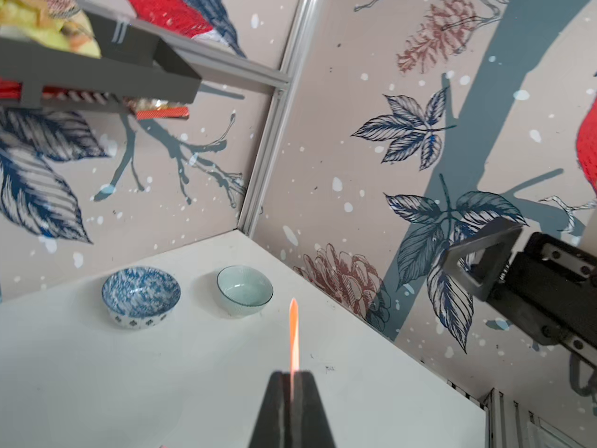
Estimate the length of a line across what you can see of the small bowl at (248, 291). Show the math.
Actual size: about 10.6 cm
Edges: (220, 293), (272, 286)
Size in the image = sqrt((272 - 220)^2 + (293 - 286)^2) = 52 px
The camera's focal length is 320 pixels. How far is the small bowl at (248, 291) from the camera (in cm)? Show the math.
Depth = focal length * actual size / size in the image = 320 * 10.6 / 52 = 65.2 cm
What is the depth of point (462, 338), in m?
0.721
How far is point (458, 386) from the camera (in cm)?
74.0
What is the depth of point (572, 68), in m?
0.557
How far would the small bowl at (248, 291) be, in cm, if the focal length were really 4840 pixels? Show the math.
Depth = focal length * actual size / size in the image = 4840 * 10.6 / 52 = 986.6 cm
